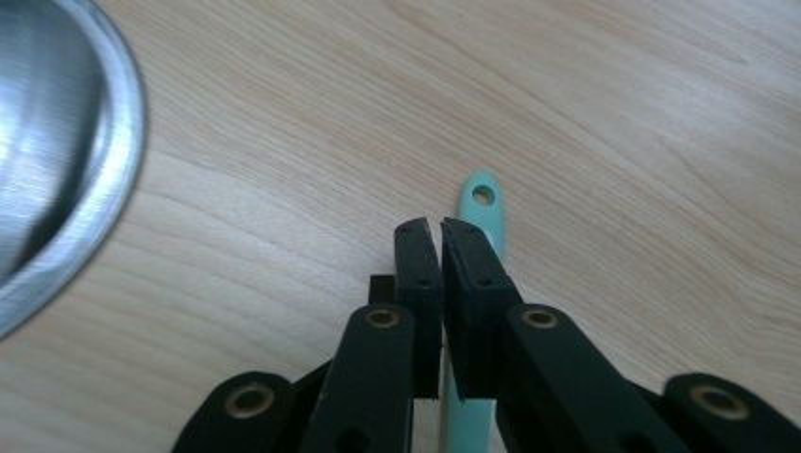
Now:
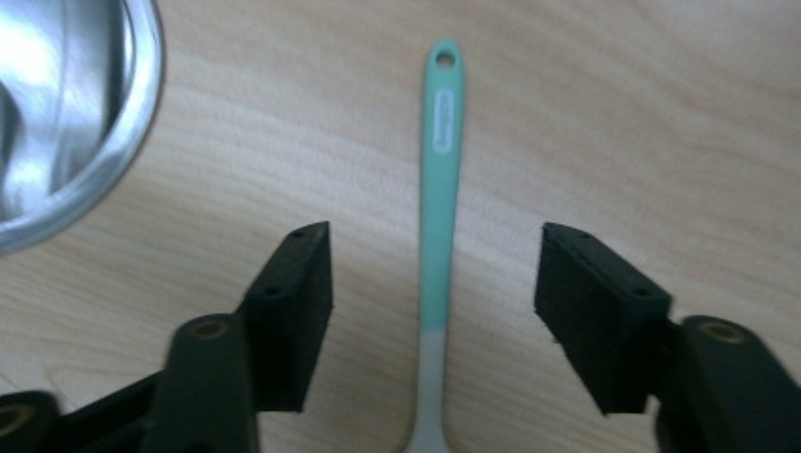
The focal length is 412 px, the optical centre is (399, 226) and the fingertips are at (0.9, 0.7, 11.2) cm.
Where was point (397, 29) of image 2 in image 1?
[426, 156]
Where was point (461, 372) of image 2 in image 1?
out of view
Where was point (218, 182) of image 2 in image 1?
[180, 322]
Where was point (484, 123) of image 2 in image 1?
[527, 274]
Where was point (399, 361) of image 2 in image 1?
out of view
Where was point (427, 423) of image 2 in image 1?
out of view
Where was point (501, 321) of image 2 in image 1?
out of view
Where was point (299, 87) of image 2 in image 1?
[305, 211]
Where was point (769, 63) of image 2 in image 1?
out of view
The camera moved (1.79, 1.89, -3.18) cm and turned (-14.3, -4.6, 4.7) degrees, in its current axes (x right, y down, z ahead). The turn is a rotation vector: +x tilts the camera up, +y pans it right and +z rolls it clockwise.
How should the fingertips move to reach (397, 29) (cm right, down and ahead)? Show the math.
In image 1: (426, 156)
Lens distortion: small
With the camera's turn undone = (426, 156) rotated by (14.3, 4.6, -4.7) degrees = (452, 38)
Shift in x = 452 - 397 = 55 px
Pixels from centre = 452 - 399 = 53 px
Depth = (focal length × move right - pixels from centre × move ahead) / shift = (412 × 1.79 - 53 × (-3.18)) / 55 = (737.48 - (-168.54)) / 55 = 906.02 / 55 = 16.5 cm
Right of the camera = (x - centre x) × depth / focal length = (397 - 399) × 16.5 / 412 = -0.1 cm
Down from the camera = (y - centre y) × depth / focal length = (29 - 226) × 16.5 / 412 = -7.9 cm
Offset = (right, down, depth) - fingertips = (-0.1, -7.9, 16.5) - (0.9, 0.7, 11.2) = (-1.0, -8.6, 5.3) cm
If I closed now, would that point be between the fingertips? no
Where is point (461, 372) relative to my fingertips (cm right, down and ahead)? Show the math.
In image 1: out of view, so can't triangulate
Depth ≈ 15.3 cm
Right of the camera = (x - centre x) × depth / focal length = (461 - 399) × 15.3 / 412 = 2.3 cm
Down from the camera = (y - centre y) × depth / focal length = (372 - 226) × 15.3 / 412 = 5.4 cm
Offset = (right, down, depth) - fingertips = (2.3, 5.4, 15.3) - (0.9, 0.7, 11.2) = (1.4, 4.7, 4.1) cm
If I closed now, would that point be between the fingertips? no
